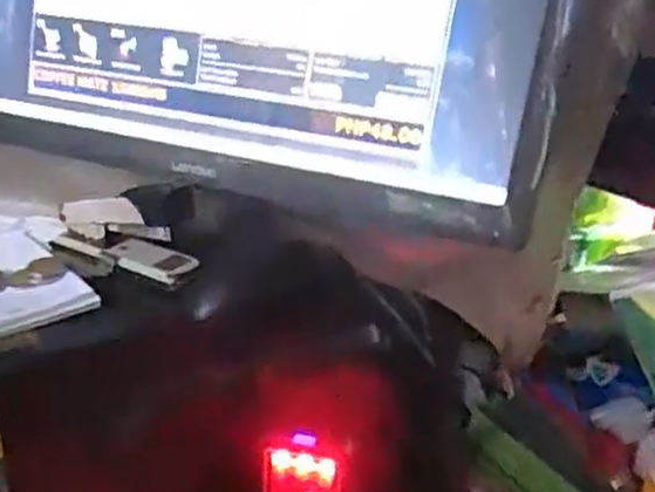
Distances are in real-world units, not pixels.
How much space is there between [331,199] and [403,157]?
0.063 metres

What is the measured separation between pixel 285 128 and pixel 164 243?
0.123 m

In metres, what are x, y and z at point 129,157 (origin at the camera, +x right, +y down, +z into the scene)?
(-0.149, -0.066, 0.610)

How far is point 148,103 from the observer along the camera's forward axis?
594mm

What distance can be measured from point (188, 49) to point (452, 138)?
7.84 inches

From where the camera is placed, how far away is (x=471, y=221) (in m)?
0.495

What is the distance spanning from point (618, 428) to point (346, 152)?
330 millimetres

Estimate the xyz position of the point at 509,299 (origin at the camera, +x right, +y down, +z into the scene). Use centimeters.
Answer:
(11.1, 3.3, 50.8)

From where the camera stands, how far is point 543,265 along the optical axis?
0.498 meters

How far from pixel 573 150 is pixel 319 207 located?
165 millimetres

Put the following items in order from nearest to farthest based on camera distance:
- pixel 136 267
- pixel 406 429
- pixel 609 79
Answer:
pixel 609 79 → pixel 136 267 → pixel 406 429

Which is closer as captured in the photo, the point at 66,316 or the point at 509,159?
the point at 509,159

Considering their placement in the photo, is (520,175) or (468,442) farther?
(468,442)

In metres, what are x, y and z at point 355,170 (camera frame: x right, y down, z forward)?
(0.017, -0.048, 0.526)

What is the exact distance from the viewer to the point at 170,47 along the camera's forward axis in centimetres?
57.9

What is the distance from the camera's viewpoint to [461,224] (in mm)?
498

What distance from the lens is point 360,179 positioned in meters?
0.524

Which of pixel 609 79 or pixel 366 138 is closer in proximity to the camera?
pixel 609 79

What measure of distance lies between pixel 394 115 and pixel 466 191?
0.066m

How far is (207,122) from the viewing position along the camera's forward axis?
0.578m

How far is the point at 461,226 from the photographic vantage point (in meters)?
0.499

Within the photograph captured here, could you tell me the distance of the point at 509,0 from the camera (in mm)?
467

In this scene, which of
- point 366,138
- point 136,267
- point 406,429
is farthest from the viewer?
point 406,429
